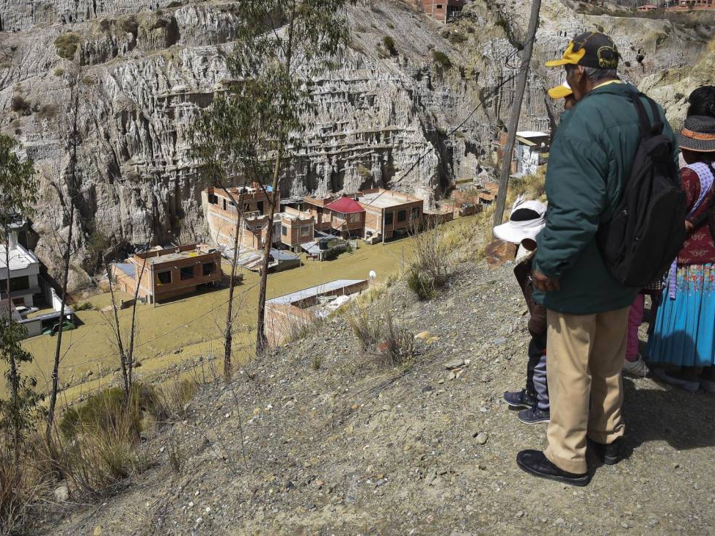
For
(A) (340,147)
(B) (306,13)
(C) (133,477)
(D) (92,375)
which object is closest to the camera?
(C) (133,477)

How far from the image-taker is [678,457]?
3.95m

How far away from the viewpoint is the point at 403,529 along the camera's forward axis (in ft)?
12.1

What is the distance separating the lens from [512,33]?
6017 cm

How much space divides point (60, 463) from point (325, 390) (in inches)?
98.1

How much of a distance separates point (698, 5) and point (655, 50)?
23269mm

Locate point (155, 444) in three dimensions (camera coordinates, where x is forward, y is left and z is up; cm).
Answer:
(639, 205, -179)

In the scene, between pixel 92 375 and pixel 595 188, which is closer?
pixel 595 188

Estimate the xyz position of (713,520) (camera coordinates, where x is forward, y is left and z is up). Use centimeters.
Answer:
(347, -184, -131)

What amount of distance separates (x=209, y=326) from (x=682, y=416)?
74.6 feet

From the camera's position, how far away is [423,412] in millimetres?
4842

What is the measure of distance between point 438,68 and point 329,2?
1509 inches

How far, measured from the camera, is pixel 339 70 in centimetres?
4424

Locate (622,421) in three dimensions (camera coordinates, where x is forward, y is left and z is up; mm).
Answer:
(4033, -1609, -937)

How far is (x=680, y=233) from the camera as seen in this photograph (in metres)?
3.28

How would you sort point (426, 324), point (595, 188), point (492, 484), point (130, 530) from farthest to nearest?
point (426, 324)
point (130, 530)
point (492, 484)
point (595, 188)

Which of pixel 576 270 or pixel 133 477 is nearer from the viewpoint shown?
pixel 576 270

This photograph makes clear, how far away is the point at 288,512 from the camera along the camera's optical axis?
415 centimetres

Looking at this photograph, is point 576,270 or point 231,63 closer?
point 576,270

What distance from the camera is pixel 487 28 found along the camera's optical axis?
2219 inches

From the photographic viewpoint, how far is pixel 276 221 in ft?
113

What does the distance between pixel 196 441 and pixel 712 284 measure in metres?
4.49

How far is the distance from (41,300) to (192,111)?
15.7 meters
